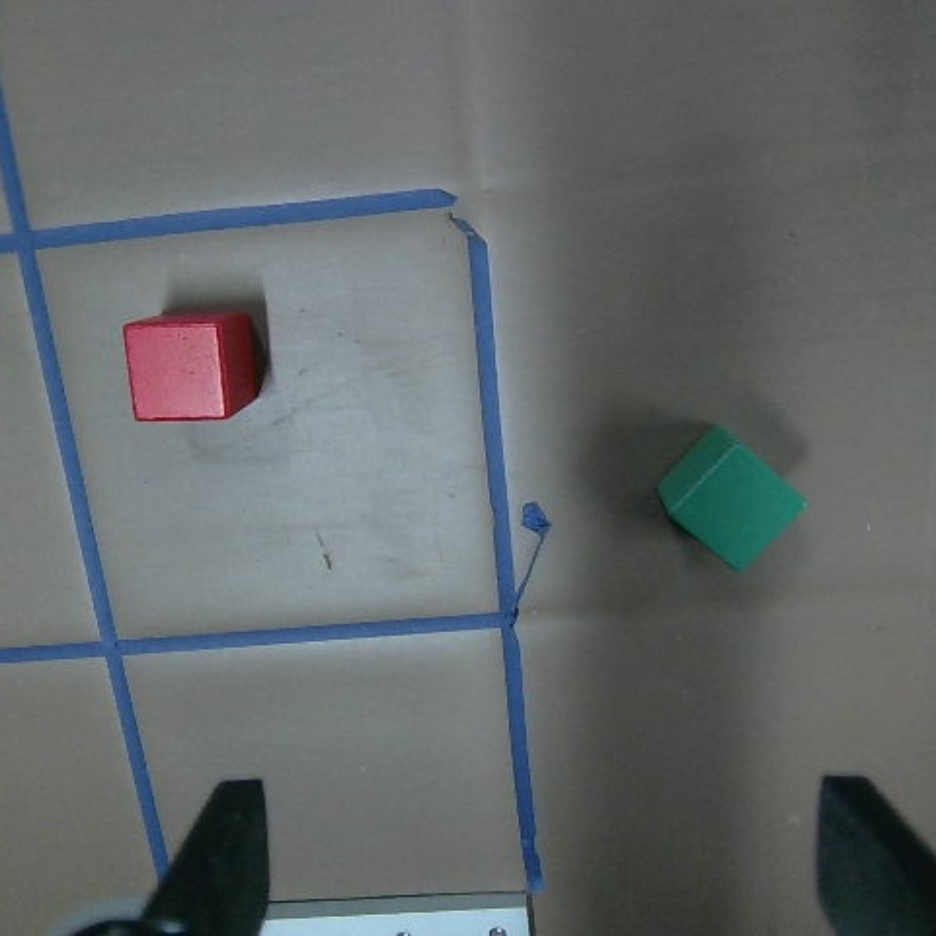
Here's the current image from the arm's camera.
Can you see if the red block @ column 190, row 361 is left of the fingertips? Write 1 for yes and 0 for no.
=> 1
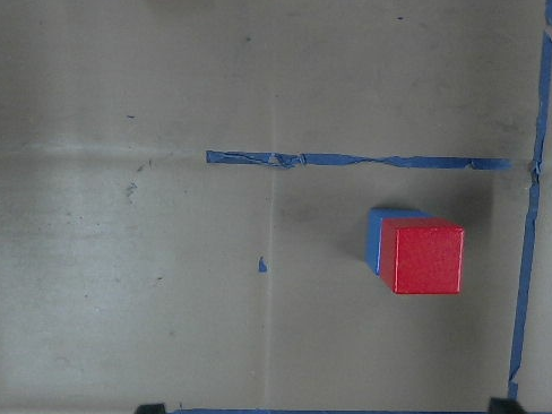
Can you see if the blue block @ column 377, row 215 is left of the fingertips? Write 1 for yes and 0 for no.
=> 0
